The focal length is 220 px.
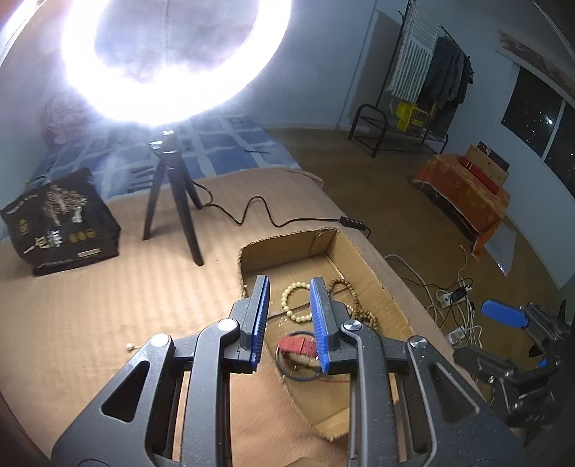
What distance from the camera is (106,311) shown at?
0.733ft

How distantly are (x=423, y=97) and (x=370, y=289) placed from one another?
7.542 ft

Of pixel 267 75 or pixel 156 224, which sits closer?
pixel 156 224

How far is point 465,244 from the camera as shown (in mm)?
1064

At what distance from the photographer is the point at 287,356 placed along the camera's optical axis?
0.776ft

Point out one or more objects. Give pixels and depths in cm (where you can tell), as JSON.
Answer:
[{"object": "watch", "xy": [297, 347], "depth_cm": 20.9}, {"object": "black bag", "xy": [61, 223]}, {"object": "black tripod", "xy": [183, 206], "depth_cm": 28.7}, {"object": "cream bracelet", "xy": [289, 300]}]

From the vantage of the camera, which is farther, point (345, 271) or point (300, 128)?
point (300, 128)

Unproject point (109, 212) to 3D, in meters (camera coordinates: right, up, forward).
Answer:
(-0.294, 0.023, 0.277)

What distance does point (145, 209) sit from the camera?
376 mm

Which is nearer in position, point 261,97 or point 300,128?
point 261,97

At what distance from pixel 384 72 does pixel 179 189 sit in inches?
90.89

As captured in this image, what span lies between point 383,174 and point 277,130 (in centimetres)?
88.6

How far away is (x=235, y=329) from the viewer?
0.076 meters

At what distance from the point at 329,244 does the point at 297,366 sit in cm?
20.2

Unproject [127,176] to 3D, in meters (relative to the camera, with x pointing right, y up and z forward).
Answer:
(-0.422, 0.133, 0.461)

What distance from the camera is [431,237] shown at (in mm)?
1033

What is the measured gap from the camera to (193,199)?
1.266ft

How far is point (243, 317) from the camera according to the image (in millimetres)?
85
